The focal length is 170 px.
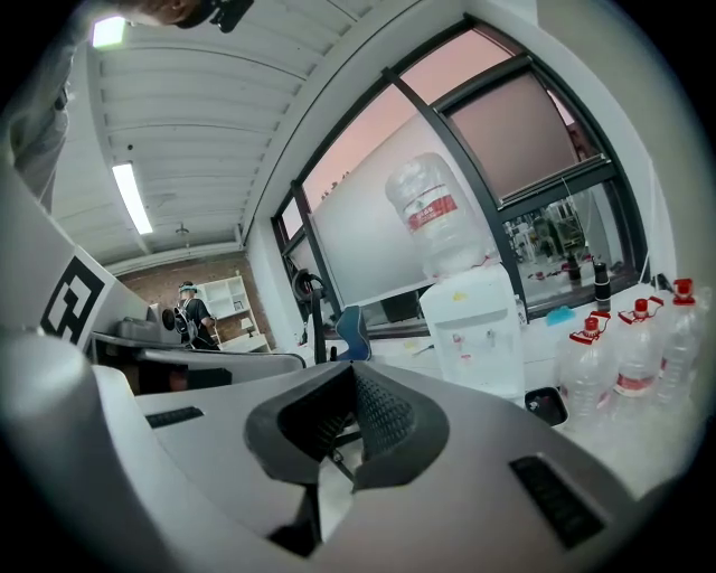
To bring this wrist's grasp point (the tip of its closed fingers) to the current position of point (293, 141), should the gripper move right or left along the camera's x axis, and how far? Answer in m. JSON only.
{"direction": "left", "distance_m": 0.663}

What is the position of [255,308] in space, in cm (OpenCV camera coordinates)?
(-194.1, 52.7, 297.5)

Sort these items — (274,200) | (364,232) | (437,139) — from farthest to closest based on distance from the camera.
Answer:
(274,200)
(364,232)
(437,139)

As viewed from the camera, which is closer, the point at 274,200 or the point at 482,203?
the point at 482,203

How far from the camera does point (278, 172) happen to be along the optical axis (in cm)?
182.6

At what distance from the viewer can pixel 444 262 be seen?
1.839 ft

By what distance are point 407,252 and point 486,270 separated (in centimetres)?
85.4

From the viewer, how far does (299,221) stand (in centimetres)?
236.7

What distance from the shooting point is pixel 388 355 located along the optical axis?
1.23 meters

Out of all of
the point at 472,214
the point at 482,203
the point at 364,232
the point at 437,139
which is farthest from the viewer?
the point at 364,232

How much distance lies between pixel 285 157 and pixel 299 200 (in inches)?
22.69

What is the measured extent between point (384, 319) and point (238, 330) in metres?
2.64

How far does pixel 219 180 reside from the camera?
166.8cm

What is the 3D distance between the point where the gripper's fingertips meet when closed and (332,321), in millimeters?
2512

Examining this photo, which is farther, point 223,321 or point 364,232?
point 223,321

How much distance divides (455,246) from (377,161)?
1189 millimetres

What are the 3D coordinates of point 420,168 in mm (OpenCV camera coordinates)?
(231, -404, 516)

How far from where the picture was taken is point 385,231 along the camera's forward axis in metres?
1.40

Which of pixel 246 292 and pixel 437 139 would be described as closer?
pixel 437 139

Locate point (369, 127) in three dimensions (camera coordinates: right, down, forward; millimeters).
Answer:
(131, -1425, 1231)

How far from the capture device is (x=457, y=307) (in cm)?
49.4

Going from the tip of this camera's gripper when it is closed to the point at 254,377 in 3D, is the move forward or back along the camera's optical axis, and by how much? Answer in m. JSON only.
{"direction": "back", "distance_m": 0.024}

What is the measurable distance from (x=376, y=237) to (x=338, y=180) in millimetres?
808

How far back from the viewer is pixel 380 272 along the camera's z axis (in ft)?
5.06

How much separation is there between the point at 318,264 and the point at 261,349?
82.63 inches

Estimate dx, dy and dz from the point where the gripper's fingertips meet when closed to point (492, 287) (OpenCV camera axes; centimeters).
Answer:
(41.1, -3.6, 30.9)

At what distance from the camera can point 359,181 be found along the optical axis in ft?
4.74
